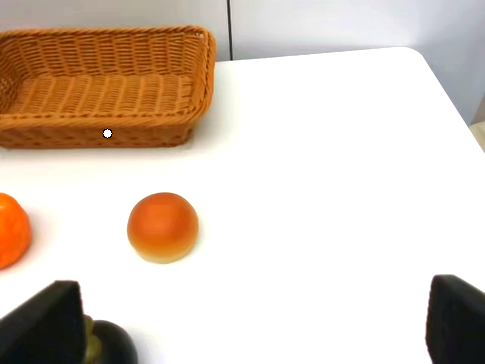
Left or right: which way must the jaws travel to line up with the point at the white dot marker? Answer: Left
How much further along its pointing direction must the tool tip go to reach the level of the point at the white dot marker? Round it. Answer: About 0.41 m
